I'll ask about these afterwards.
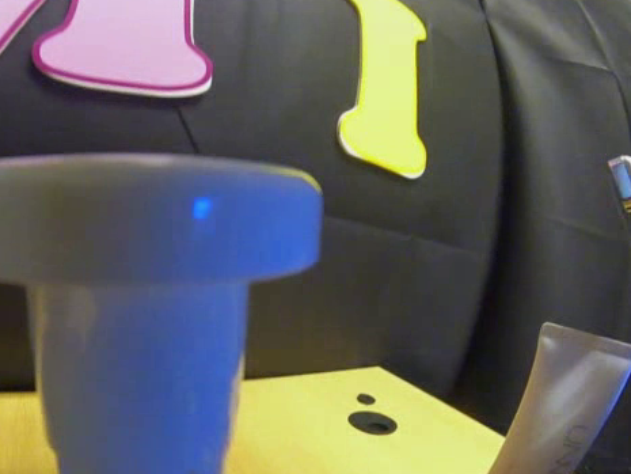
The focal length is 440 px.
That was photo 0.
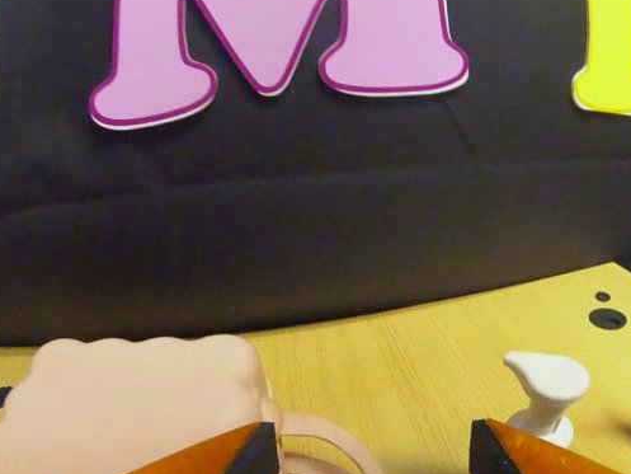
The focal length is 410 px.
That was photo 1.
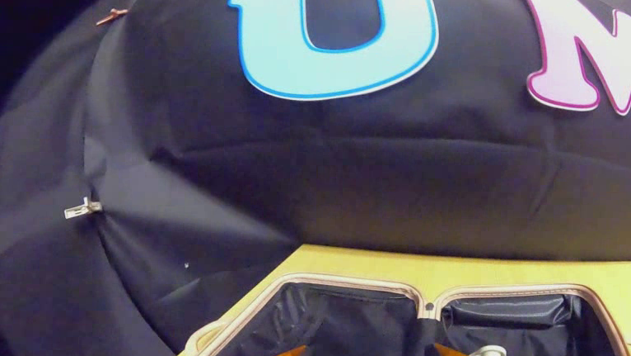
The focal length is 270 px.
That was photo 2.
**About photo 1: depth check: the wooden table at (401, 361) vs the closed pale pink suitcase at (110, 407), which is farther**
The wooden table

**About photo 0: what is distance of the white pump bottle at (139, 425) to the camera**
4.8 centimetres

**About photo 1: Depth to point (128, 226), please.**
39.3 centimetres

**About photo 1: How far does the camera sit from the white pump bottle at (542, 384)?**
17.2 centimetres

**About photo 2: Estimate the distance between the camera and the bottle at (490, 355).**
17.5 centimetres

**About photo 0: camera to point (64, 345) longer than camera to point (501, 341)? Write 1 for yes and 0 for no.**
0

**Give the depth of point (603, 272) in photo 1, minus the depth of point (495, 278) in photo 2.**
21.8 centimetres

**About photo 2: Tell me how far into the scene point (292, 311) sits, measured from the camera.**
33.0 centimetres

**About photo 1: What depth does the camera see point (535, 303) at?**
52.7 centimetres

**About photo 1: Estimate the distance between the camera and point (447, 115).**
39.1 centimetres

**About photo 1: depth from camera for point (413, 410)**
38.3 centimetres

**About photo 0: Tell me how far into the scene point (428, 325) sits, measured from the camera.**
67.2 centimetres

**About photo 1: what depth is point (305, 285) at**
49.1 centimetres

